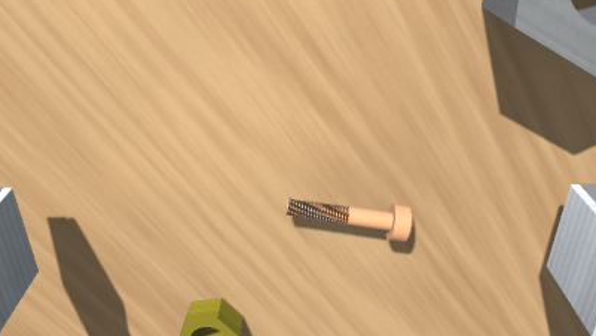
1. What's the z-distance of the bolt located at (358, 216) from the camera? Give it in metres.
0.105 meters
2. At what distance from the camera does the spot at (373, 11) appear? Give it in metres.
0.091 meters
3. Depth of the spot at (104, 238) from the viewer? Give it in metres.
0.116 meters
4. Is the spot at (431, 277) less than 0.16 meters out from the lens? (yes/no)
yes
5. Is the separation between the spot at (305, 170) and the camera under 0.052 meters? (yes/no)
no
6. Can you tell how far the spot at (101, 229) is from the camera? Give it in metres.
0.114 meters
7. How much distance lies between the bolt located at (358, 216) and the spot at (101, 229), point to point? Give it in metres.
0.057 meters
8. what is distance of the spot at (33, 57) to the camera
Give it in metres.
0.096 meters
